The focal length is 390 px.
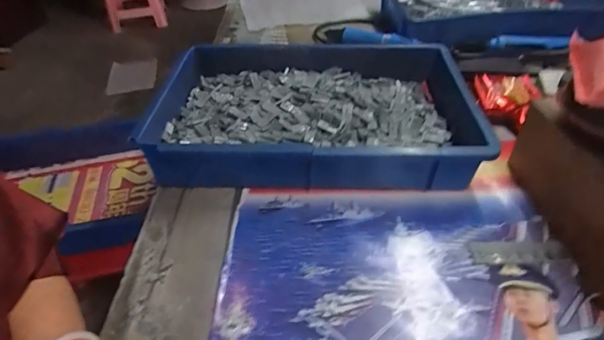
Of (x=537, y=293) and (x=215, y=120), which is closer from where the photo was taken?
(x=537, y=293)

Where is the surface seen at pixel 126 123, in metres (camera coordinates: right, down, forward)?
(-0.518, -0.137, 1.138)

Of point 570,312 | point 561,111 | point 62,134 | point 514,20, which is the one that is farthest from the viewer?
point 62,134

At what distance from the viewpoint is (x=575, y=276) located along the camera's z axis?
39.3cm

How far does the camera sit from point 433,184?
483mm

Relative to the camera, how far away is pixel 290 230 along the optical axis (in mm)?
446

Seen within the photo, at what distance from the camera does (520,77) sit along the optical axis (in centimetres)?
62.4

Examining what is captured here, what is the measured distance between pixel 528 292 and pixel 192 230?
36.3 centimetres

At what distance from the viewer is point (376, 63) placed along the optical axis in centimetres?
60.6

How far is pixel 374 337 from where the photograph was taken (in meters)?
0.354

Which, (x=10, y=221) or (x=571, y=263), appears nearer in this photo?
(x=10, y=221)

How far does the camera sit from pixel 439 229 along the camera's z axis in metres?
0.442

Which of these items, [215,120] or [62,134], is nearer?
[215,120]

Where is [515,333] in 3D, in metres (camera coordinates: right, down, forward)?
(0.194, 0.148, 0.352)

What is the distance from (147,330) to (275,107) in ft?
1.074

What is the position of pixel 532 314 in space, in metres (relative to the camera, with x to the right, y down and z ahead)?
(0.217, 0.136, 0.363)

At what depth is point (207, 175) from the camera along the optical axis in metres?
0.478

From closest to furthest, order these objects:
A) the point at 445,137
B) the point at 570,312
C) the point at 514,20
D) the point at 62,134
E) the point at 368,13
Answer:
the point at 570,312
the point at 445,137
the point at 514,20
the point at 368,13
the point at 62,134

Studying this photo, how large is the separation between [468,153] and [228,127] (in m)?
0.304

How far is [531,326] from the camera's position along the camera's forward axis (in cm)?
35.6

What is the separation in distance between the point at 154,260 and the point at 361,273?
22.1 cm

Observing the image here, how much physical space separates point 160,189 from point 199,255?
0.126 meters

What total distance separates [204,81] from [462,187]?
431 millimetres
